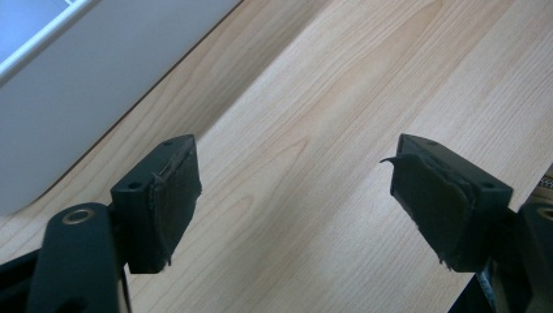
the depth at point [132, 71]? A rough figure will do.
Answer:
That's 0.15 metres.
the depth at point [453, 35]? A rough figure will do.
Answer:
That's 0.19 metres.
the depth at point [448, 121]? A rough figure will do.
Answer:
That's 0.18 metres.
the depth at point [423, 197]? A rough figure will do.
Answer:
That's 0.09 metres.
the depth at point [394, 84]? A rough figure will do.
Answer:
That's 0.18 metres.
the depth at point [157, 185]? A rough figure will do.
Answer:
That's 0.07 metres.
